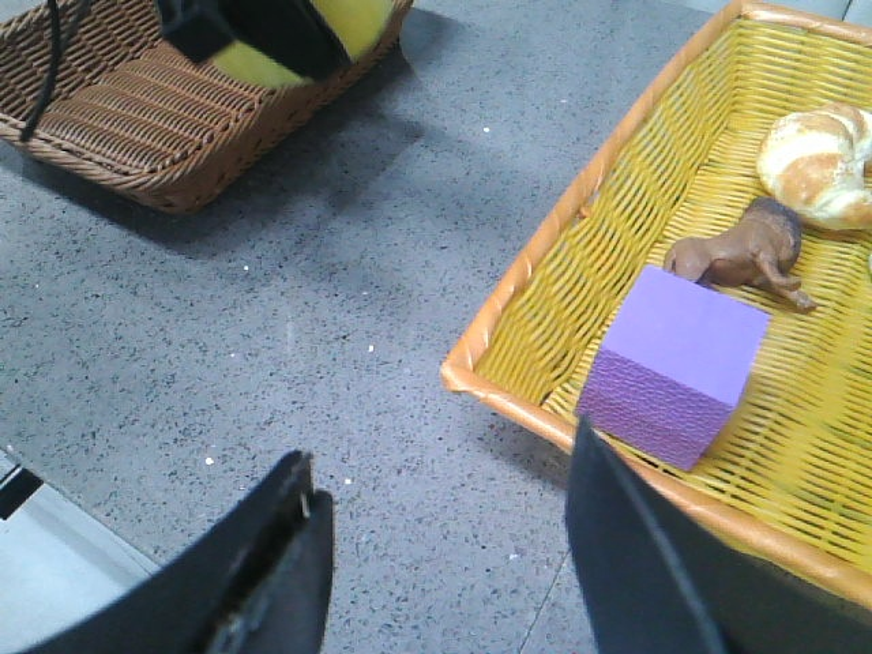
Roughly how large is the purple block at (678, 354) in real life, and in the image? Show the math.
Physical size ≈ 8.2 cm
Edge pixels: (635, 446), (710, 288)
Size in pixels = √((710 - 635)² + (446 - 288)²) = 175 px
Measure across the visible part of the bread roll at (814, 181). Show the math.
Physical size ≈ 7.2 cm
Edge pixels: (814, 111), (814, 225)
Size in pixels = 225 - 111 = 114 px
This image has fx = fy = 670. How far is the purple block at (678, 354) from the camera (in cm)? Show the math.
Depth = focal length · physical size / size in pixels = 670 · 8.2 / 175 = 31.4 cm
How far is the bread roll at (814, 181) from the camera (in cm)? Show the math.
Depth = focal length · physical size / size in pixels = 670 · 7.2 / 114 = 42.3 cm
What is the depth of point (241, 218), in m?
0.46
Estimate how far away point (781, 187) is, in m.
0.42
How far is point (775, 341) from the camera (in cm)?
37.6
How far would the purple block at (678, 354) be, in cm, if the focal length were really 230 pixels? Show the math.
Depth = focal length · physical size / size in pixels = 230 · 8.2 / 175 = 10.8 cm
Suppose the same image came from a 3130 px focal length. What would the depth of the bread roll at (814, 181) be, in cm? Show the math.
Depth = focal length · physical size / size in pixels = 3130 · 7.2 / 114 = 197.7 cm
